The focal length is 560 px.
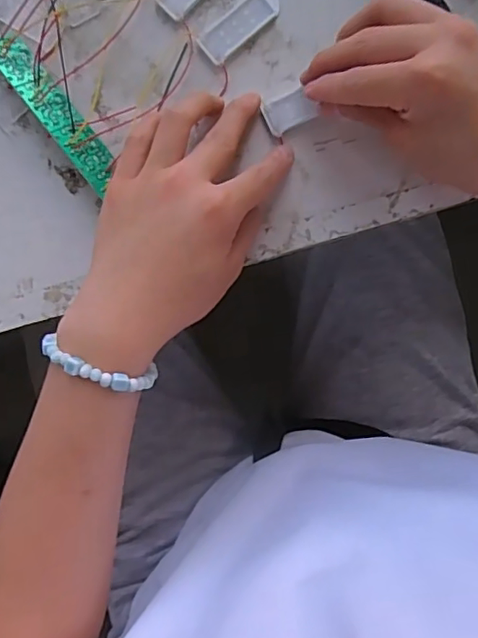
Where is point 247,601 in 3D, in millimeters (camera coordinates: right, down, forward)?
(4, 143, 288)

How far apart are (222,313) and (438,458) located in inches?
10.03

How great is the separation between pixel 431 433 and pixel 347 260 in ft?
0.550

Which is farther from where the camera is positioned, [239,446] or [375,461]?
[239,446]

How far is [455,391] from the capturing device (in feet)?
1.645

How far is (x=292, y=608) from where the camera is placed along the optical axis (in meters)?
0.268

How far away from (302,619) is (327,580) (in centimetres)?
3.0

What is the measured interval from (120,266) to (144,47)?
0.510 ft

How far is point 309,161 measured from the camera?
35.6 centimetres

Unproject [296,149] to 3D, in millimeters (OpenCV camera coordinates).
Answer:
(36, -107, 356)

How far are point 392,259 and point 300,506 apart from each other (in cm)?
23.3

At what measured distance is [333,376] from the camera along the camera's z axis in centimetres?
52.0

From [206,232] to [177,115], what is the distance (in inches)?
2.95

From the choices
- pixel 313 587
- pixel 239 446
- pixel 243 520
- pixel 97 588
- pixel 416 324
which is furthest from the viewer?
pixel 239 446

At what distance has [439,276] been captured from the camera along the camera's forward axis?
50.4 centimetres

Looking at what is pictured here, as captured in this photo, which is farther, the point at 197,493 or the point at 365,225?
the point at 197,493

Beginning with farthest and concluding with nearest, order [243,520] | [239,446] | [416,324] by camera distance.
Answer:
1. [239,446]
2. [416,324]
3. [243,520]

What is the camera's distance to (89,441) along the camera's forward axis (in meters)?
0.298

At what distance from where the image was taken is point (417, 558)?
0.909 ft

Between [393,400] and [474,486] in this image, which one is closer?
[474,486]

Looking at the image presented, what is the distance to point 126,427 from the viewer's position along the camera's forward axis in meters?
0.323

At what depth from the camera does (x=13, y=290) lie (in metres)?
0.351

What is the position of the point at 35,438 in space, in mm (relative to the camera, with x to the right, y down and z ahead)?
(-113, 66, 310)
